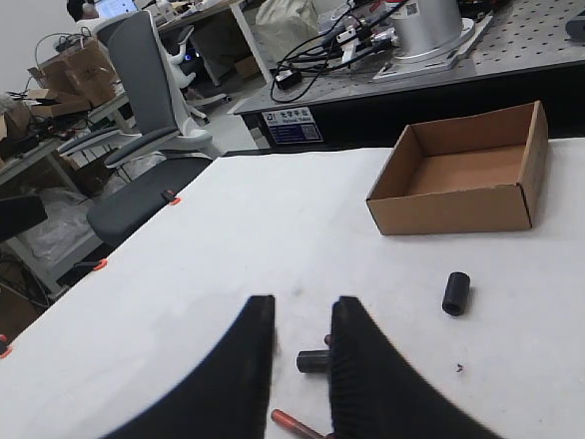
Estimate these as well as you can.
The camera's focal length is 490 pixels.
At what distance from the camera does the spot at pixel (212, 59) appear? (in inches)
Looks like 189.4 inches.

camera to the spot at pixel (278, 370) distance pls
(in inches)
Looks like 17.4 inches.

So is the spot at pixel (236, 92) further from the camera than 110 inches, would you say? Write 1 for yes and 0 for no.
1

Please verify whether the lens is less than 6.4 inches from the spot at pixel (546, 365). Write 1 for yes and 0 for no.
0

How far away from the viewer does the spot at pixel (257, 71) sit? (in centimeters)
It's about 483.8 centimeters away.

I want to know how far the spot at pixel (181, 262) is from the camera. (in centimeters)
I'd estimate 67.8 centimeters.

